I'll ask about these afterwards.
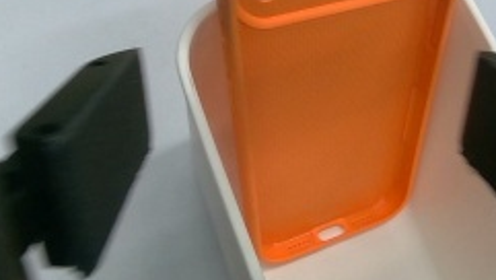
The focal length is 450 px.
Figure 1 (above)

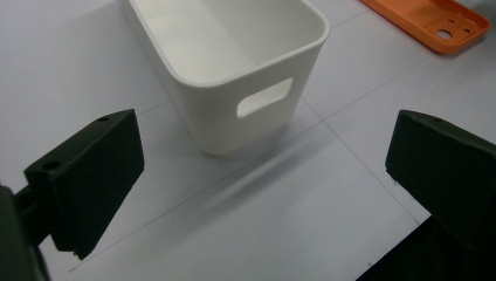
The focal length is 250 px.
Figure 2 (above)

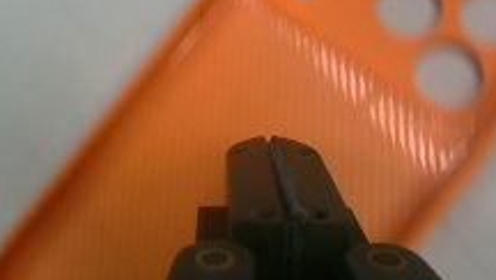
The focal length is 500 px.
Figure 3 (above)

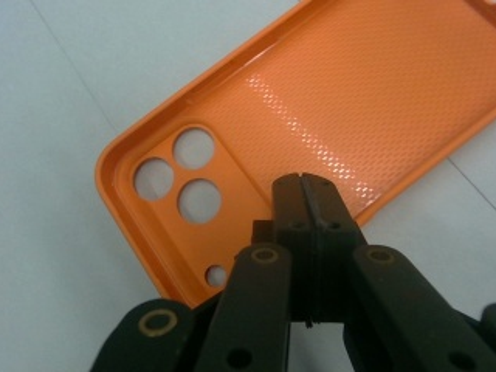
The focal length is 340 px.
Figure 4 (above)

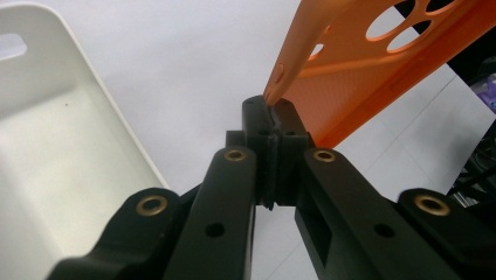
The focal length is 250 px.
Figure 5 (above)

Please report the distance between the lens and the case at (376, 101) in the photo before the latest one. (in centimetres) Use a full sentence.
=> The z-distance from the camera to the case at (376, 101) in the photo before the latest one is 11.8 centimeters.
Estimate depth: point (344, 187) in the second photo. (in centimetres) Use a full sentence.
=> The distance between the lens and point (344, 187) in the second photo is 19.5 centimeters.
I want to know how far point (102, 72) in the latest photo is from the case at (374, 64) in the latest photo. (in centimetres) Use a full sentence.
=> The estimated distance from the case at (374, 64) in the latest photo to point (102, 72) in the latest photo is 26.1 centimeters.
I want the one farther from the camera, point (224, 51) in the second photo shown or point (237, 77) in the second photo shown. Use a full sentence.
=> Between point (237, 77) in the second photo shown and point (224, 51) in the second photo shown, the one that lies farther from the camera is point (224, 51) in the second photo shown.
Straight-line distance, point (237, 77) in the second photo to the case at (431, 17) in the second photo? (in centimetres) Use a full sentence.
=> The real-world distance between point (237, 77) in the second photo and the case at (431, 17) in the second photo is approximately 30.4 centimeters.
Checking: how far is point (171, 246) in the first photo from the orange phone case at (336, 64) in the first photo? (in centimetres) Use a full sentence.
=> The distance separating point (171, 246) in the first photo and the orange phone case at (336, 64) in the first photo is roughly 10.5 centimeters.
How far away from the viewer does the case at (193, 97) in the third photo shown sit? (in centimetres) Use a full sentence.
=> The z-distance from the camera to the case at (193, 97) in the third photo shown is 13.0 centimeters.
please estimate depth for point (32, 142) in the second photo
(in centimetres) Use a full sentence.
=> From the lens, point (32, 142) in the second photo is about 20.7 centimeters away.
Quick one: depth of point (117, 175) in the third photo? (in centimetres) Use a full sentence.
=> Point (117, 175) in the third photo is at a depth of 12.7 centimeters.
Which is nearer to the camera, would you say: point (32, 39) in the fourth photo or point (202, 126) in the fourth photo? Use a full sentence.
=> Point (32, 39) in the fourth photo and point (202, 126) in the fourth photo differ in depth, and the closer of them is point (202, 126) in the fourth photo.
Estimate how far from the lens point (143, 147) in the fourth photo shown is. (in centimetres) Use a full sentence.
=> The camera is separated from point (143, 147) in the fourth photo shown by 13.2 centimeters.
